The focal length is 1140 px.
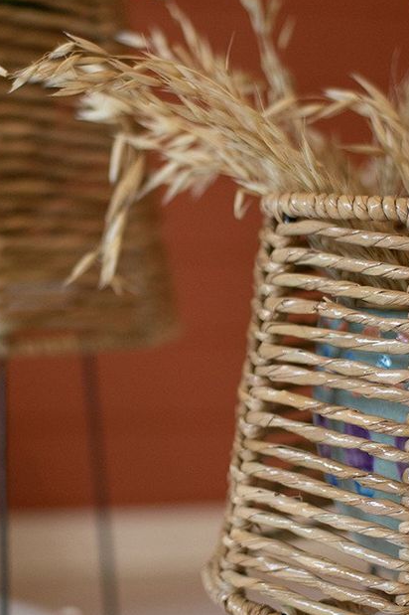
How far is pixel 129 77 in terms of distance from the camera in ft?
1.89

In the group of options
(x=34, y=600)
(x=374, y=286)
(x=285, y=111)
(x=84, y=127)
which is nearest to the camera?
(x=374, y=286)

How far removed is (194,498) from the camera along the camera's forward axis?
7.44 feet

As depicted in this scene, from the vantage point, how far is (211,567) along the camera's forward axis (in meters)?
0.61

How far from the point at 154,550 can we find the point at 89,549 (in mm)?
128

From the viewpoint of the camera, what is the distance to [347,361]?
54cm

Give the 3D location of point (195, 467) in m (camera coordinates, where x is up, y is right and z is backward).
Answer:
(-0.32, -0.02, -2.27)

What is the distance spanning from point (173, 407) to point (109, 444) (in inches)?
5.7

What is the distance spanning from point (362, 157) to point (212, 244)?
72 cm

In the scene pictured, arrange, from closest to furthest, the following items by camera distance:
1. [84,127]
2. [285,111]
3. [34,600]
[285,111] < [84,127] < [34,600]

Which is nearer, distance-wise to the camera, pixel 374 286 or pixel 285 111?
pixel 374 286

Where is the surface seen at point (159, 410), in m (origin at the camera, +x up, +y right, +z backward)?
(-0.21, -0.09, -2.26)

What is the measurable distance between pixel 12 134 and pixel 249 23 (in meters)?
1.52

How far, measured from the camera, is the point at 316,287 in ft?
1.84

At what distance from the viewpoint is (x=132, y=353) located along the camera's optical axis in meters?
2.23

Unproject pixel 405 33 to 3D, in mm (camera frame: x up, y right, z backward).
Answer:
(544, 400, -2308)

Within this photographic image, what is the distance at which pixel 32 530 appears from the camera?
2177 millimetres

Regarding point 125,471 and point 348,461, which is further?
point 125,471

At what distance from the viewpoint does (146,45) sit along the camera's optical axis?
1.99 ft

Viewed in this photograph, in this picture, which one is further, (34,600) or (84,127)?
(34,600)

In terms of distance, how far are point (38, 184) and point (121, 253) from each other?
0.11 metres

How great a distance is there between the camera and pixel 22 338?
832mm

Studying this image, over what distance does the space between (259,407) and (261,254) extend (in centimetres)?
8
